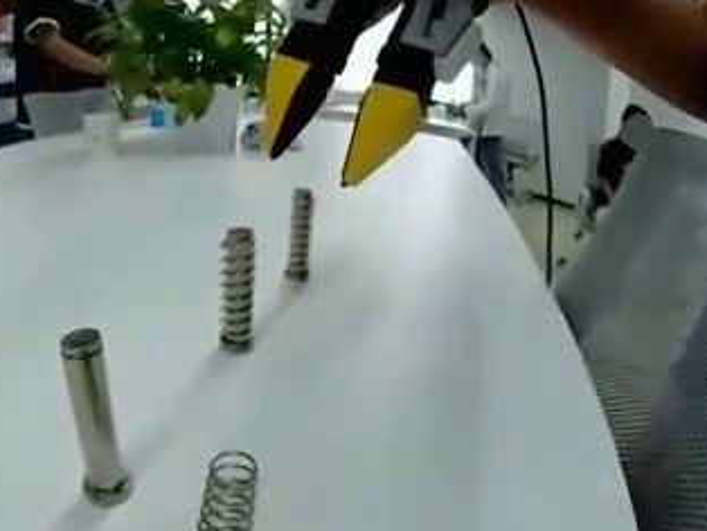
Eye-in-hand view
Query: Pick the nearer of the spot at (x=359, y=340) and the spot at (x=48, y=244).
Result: The spot at (x=359, y=340)
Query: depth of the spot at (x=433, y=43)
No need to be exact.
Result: 191 mm
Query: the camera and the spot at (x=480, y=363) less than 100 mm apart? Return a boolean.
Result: False
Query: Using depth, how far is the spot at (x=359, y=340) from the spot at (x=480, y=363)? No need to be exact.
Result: 67 mm
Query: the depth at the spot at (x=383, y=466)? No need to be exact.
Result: 162 mm
